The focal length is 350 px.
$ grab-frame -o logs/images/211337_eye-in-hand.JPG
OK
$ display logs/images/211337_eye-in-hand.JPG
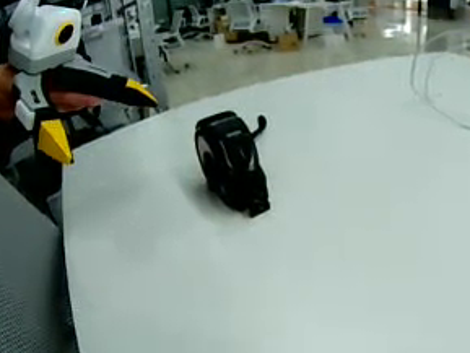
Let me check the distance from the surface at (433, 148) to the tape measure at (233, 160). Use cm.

Measured in 3D, the distance from the surface at (433, 148) to the tape measure at (233, 160) is 25.7cm.

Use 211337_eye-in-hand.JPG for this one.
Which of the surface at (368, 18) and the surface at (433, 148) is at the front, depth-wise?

When the surface at (368, 18) and the surface at (433, 148) are compared by distance to the camera, the closer is the surface at (433, 148).

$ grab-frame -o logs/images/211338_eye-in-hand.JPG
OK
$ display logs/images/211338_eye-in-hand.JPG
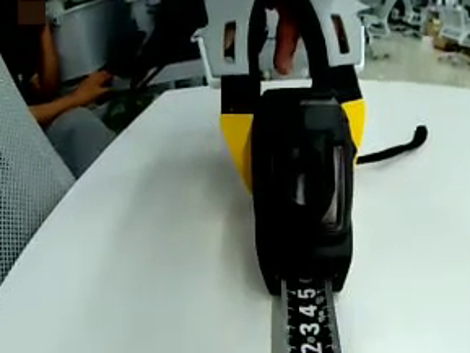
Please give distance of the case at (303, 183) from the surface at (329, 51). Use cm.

distance from the case at (303, 183) to the surface at (329, 51) is roughly 9.5cm

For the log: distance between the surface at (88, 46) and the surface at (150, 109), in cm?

Going straight from the surface at (88, 46) to the surface at (150, 109) covers 88.2cm.

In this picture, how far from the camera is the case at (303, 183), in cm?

The case at (303, 183) appears at a camera distance of 14.2cm.

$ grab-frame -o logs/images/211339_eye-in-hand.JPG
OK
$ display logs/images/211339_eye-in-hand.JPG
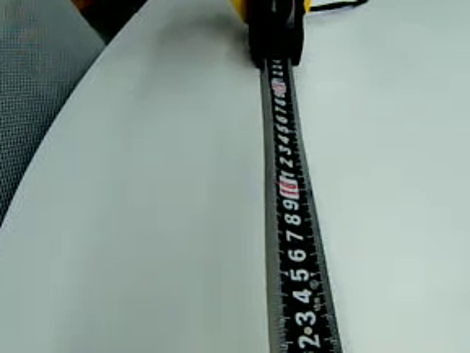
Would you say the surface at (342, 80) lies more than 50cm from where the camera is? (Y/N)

N

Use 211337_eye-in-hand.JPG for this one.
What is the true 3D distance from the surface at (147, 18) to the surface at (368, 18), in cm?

The real-world distance between the surface at (147, 18) and the surface at (368, 18) is approximately 471.7cm.

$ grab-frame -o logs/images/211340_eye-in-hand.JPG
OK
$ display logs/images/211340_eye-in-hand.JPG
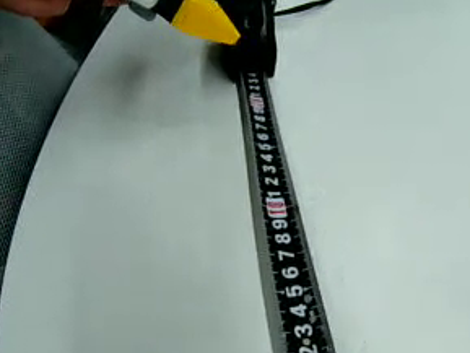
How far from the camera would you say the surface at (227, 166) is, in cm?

Measured from the camera, the surface at (227, 166) is 22.8cm away.

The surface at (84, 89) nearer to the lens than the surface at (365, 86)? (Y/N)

N

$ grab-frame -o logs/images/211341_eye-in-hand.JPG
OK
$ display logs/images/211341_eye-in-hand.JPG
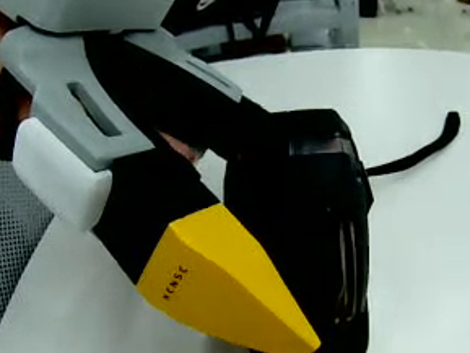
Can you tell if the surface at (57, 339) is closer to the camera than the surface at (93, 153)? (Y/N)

N

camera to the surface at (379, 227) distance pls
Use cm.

From the lens, the surface at (379, 227) is about 17.7cm away.

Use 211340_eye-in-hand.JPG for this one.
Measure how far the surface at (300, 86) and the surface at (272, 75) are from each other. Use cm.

As the crow flies, the surface at (300, 86) to the surface at (272, 75) is 2.7cm.

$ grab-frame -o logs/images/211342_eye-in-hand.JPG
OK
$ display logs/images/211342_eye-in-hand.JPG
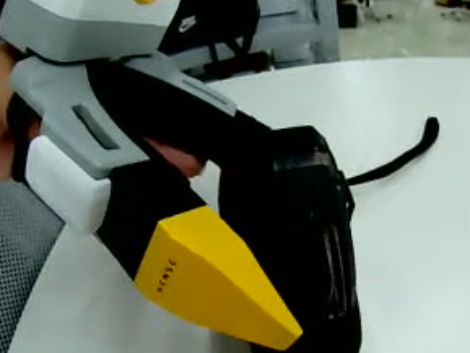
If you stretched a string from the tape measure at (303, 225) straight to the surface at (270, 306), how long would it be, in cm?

The distance of the tape measure at (303, 225) from the surface at (270, 306) is about 3.2cm.

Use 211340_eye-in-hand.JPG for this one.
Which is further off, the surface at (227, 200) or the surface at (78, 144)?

Comparing how far the surface at (227, 200) and the surface at (78, 144) are from the camera, the farther is the surface at (78, 144).

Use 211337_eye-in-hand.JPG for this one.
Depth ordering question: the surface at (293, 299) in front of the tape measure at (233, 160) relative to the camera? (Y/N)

Y

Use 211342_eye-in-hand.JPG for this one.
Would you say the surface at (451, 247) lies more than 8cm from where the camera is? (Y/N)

Y

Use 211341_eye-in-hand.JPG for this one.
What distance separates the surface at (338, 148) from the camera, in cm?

Seen from the camera, the surface at (338, 148) lies at a depth of 10.6cm.

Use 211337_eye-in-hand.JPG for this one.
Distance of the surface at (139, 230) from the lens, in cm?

The surface at (139, 230) appears at a camera distance of 34.5cm.

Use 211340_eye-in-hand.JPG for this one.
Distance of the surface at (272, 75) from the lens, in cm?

The z-distance from the camera to the surface at (272, 75) is 28.1cm.

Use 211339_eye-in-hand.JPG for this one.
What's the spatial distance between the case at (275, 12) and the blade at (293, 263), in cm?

In the real scene, the case at (275, 12) and the blade at (293, 263) are separated by 19.6cm, point to point.

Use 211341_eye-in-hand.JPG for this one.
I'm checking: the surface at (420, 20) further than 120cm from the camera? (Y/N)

Y

